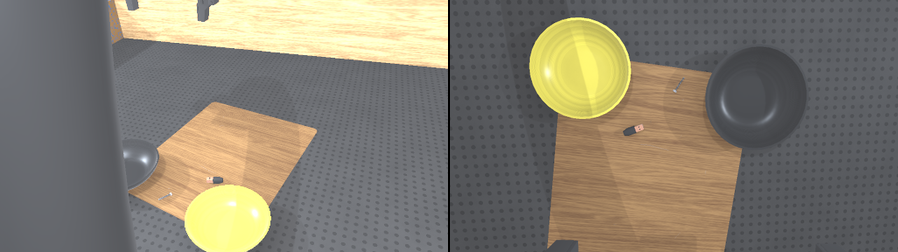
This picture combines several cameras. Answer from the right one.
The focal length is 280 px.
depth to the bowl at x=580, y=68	15.5 in
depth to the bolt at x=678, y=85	16.0 in
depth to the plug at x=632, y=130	15.9 in
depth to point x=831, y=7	16.0 in
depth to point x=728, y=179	17.2 in
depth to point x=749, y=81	16.2 in
